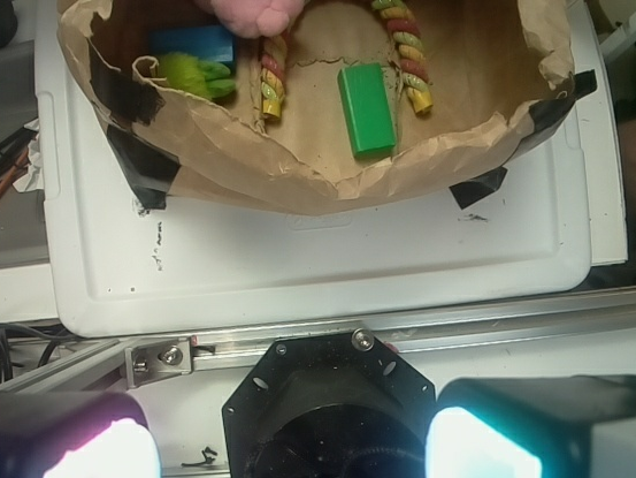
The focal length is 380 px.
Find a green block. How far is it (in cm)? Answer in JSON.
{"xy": [366, 104], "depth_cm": 27.5}
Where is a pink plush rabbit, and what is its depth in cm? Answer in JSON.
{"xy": [247, 17], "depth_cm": 24.8}
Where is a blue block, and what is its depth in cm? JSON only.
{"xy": [209, 43], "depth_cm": 27.3}
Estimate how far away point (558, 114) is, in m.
0.16
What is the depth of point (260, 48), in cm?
28.1
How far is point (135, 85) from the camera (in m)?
0.15
